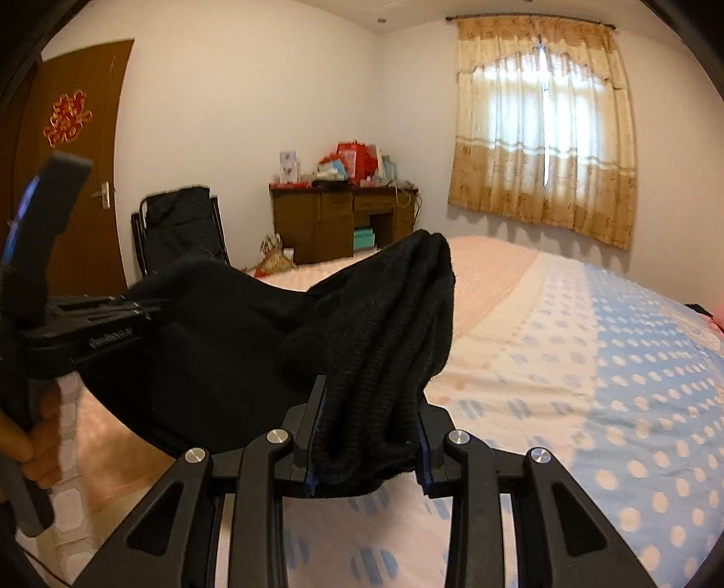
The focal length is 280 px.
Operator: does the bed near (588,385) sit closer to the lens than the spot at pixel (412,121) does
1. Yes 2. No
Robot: 1. Yes
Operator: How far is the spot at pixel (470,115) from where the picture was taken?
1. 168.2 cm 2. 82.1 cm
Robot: 1. 168.2 cm
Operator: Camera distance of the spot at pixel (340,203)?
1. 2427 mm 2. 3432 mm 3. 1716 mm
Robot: 3. 1716 mm
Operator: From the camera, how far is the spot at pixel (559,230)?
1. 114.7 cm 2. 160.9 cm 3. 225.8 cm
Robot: 2. 160.9 cm
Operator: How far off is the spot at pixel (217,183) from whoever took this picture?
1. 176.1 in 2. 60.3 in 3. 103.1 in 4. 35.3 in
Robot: 2. 60.3 in
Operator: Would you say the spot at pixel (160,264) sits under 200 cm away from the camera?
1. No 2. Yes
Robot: 2. Yes
